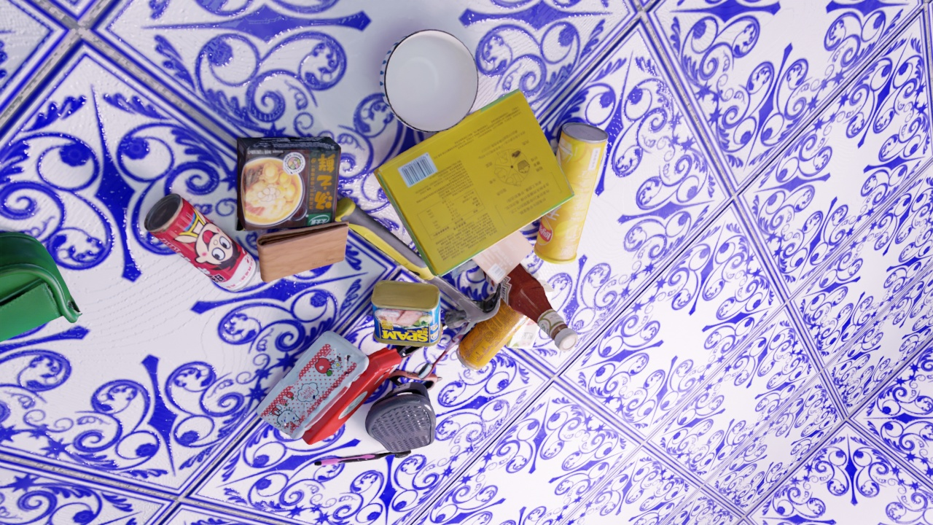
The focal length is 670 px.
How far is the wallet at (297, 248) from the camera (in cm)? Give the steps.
Opposite edges: (259, 259), (346, 242)
True size: about 11.3 cm
Size in the image = sqrt((346 - 259)^2 + (259 - 242)^2) = 89 px
Depth = focal length * true size / size in the image = 670 * 11.3 / 89 = 85.1 cm
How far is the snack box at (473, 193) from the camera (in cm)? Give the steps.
Opposite edges: (403, 225), (548, 143)
True size: about 21.3 cm
Size in the image = sqrt((548 - 403)^2 + (225 - 143)^2) = 167 px
Depth = focal length * true size / size in the image = 670 * 21.3 / 167 = 85.5 cm
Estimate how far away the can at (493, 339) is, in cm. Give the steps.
Opposite edges: (462, 364), (514, 311)
True size: about 12.4 cm
Size in the image = sqrt((514 - 462)^2 + (364 - 311)^2) = 74 px
Depth = focal length * true size / size in the image = 670 * 12.4 / 74 = 112.3 cm
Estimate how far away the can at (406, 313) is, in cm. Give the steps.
Opposite edges: (373, 313), (440, 313)
True size: about 9.9 cm
Size in the image = 440 - 373 = 67 px
Depth = focal length * true size / size in the image = 670 * 9.9 / 67 = 99.0 cm
